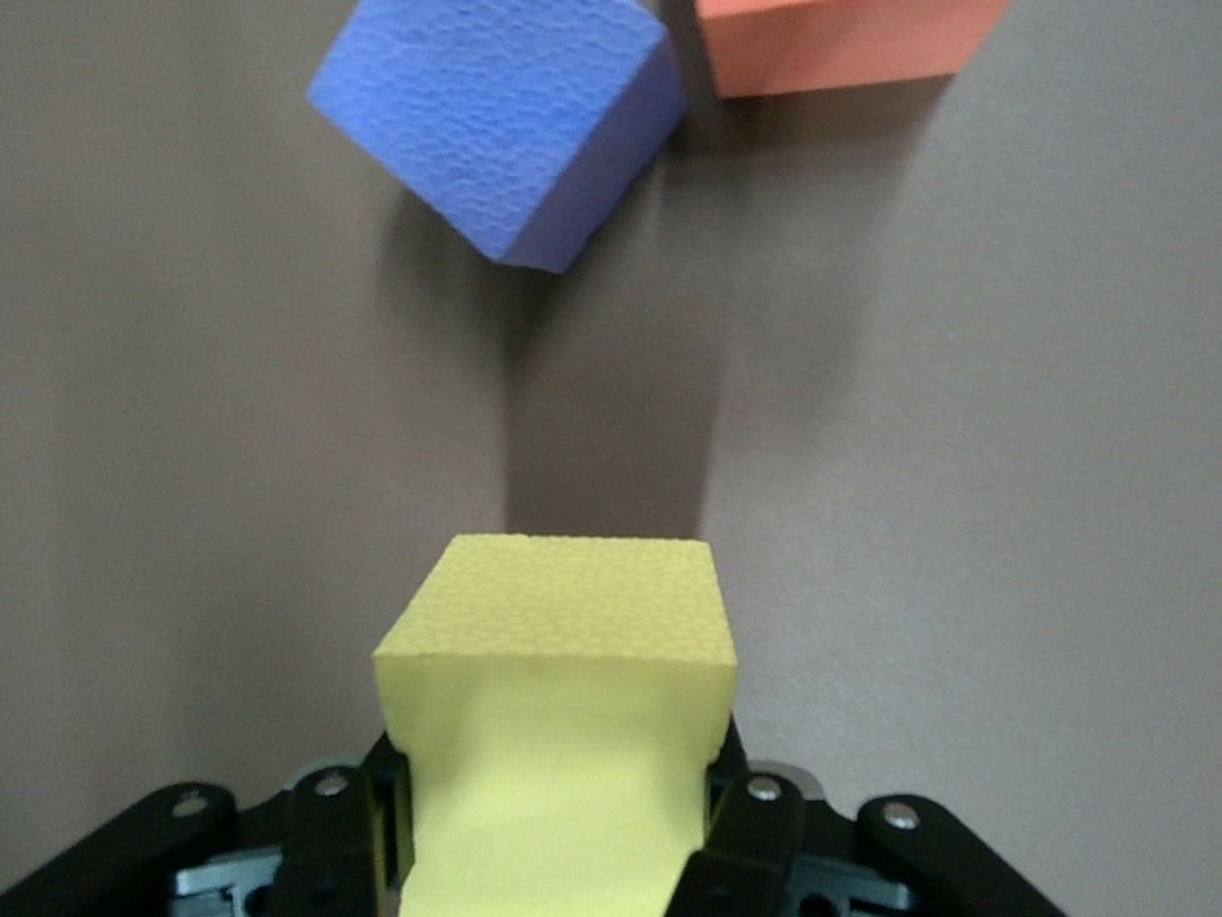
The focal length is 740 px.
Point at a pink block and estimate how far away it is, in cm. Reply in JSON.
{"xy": [770, 46], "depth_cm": 16.5}
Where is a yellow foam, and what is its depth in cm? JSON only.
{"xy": [554, 673], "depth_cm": 11.6}
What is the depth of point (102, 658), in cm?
27.9
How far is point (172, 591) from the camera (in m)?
0.268
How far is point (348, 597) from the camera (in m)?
0.255
